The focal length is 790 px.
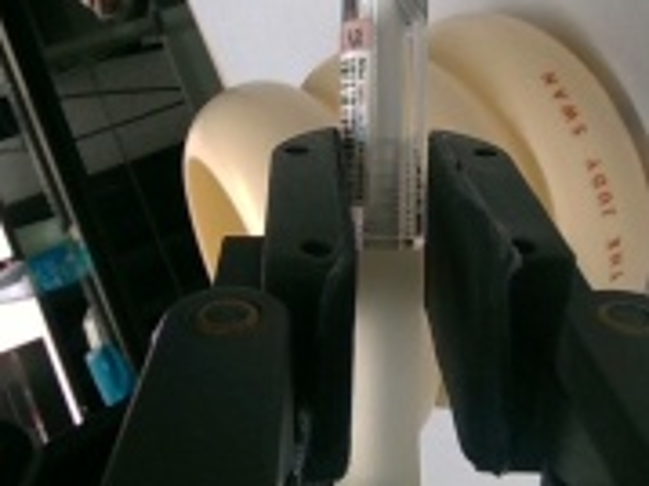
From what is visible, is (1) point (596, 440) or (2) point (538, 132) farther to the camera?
(2) point (538, 132)

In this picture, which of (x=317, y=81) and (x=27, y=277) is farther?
(x=27, y=277)

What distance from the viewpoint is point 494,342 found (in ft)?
0.26

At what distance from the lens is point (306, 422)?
81 mm

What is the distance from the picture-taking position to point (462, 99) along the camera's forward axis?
180 millimetres

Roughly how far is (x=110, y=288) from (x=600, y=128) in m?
1.13

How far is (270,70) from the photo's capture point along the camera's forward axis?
0.43 m

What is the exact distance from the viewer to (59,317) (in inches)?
57.31

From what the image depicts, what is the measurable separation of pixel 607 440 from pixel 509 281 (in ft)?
0.06

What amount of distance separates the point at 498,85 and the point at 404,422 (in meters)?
0.11

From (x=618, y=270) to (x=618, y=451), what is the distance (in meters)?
0.14

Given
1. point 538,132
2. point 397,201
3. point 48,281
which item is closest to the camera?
point 397,201

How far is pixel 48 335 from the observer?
1.46 meters

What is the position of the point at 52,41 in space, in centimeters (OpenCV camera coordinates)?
(-63.3, -47.0, 180.4)

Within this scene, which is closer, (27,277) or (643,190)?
(643,190)

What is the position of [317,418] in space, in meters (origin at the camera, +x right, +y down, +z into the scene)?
(-0.001, 0.018, 0.081)

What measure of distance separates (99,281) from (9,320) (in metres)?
0.37

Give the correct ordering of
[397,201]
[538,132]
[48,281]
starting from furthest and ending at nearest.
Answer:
[48,281] → [538,132] → [397,201]

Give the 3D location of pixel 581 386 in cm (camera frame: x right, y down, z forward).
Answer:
(2.3, 1.2, 6.9)

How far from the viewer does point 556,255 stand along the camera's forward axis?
7.8 cm

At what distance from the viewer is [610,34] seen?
18.8 centimetres

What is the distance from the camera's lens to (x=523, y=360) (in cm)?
8.0
